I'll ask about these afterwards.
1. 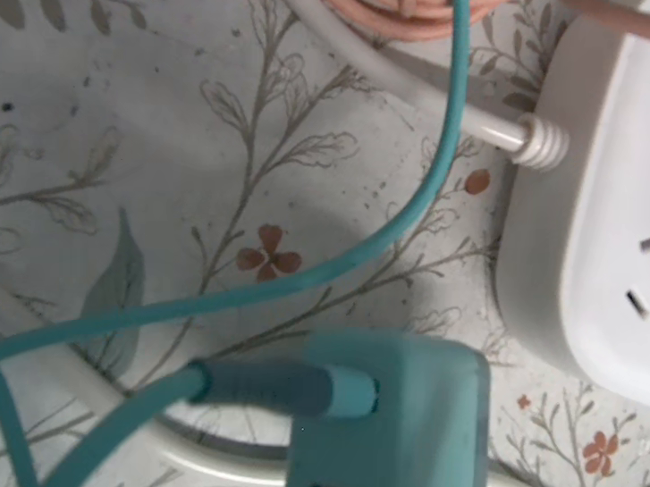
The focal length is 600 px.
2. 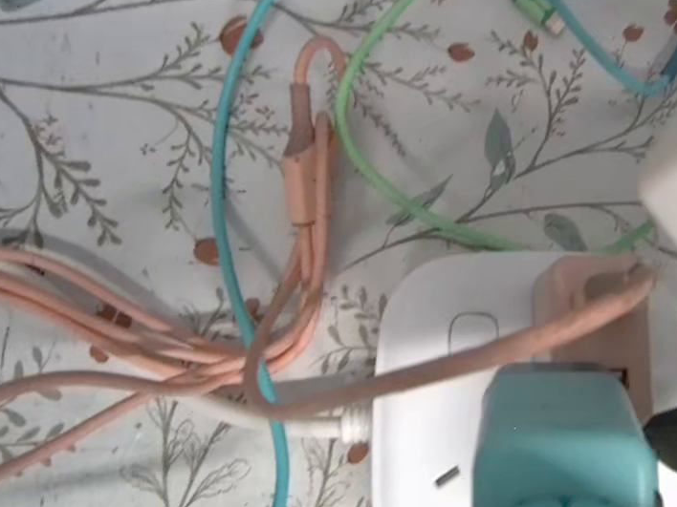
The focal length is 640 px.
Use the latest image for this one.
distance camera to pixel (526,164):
23.4 cm
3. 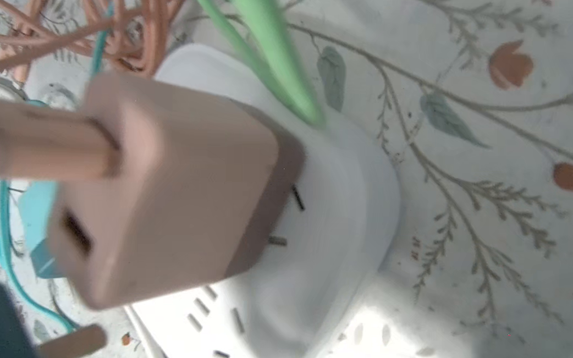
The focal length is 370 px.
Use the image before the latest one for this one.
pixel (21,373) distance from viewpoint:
25.8 cm
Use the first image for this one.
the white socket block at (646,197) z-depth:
13.6 cm
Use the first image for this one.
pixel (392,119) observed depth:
14.8 cm
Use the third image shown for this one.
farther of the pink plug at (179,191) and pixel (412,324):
pixel (412,324)
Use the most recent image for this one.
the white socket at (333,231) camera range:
9.5 cm
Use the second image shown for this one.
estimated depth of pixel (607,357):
14.9 cm
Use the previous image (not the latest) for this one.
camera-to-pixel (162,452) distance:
24.6 cm
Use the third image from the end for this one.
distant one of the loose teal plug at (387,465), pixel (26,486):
pixel (26,486)
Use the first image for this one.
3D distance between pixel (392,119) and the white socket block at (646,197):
6.1 cm
